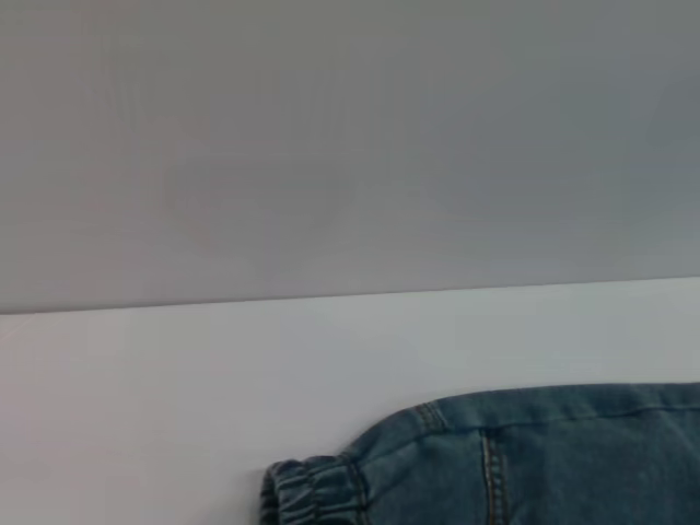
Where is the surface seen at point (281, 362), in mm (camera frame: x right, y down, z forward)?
(-37, 58, 403)

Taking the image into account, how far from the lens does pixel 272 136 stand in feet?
1.111

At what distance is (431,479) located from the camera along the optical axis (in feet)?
1.186

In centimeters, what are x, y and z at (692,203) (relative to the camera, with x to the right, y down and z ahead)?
(22.4, -4.0, 43.1)

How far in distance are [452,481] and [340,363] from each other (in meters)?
0.094

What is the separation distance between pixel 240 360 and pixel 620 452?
0.227m

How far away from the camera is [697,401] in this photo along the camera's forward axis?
41.6cm

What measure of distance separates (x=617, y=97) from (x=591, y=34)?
4.7cm

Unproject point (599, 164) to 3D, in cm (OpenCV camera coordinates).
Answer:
(14.9, -5.9, 39.0)

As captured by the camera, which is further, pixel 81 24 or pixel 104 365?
pixel 104 365

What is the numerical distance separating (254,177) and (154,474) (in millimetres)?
163

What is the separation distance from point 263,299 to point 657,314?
10.73 inches

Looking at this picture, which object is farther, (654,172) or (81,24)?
(654,172)

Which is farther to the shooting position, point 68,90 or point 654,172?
point 654,172

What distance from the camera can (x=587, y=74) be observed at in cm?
34.2

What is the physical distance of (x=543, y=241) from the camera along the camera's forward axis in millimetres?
436

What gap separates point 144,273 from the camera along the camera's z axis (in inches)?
15.83

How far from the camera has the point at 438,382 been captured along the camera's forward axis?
15.91 inches

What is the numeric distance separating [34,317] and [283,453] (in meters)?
0.177

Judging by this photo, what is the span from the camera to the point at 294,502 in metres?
0.342

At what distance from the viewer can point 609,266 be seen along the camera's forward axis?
1.538ft
